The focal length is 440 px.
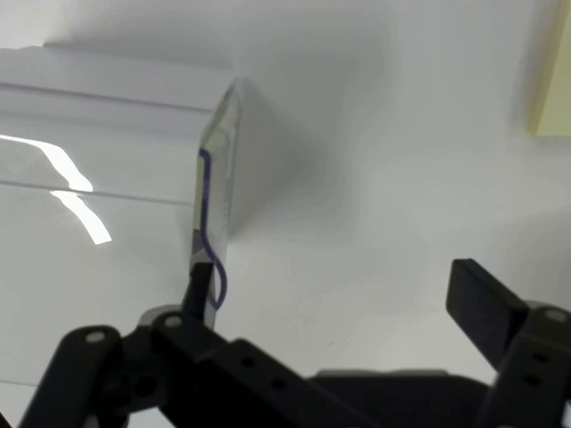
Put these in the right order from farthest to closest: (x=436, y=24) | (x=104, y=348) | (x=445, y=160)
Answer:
(x=445, y=160)
(x=436, y=24)
(x=104, y=348)

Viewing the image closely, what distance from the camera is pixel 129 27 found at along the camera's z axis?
231 millimetres

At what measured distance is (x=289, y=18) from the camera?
231 millimetres

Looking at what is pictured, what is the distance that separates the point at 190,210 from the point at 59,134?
0.043m

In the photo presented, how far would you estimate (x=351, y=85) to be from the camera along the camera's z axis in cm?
24.6

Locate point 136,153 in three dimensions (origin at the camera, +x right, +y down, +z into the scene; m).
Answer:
(-0.042, -0.017, 0.121)

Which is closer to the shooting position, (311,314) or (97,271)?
(97,271)

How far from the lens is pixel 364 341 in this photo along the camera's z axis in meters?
0.325

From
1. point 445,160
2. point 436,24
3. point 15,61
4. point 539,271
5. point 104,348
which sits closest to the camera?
point 104,348

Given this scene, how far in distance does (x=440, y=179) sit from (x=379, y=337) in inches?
4.96

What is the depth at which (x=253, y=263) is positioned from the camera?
0.969ft

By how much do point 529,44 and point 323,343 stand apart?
22.6 centimetres

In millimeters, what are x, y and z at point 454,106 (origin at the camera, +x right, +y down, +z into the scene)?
(94, -60, 251)

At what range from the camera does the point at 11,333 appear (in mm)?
152

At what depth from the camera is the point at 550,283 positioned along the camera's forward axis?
30.2 centimetres

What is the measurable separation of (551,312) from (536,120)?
164mm

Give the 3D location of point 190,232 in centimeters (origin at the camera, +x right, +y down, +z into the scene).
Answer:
(-2.8, 0.6, 12.6)

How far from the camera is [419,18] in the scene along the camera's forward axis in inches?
9.13

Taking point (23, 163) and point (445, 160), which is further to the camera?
point (445, 160)

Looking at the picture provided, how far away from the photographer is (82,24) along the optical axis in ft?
0.757

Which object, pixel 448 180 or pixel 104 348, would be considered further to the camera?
pixel 448 180

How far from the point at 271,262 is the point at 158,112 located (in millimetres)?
163
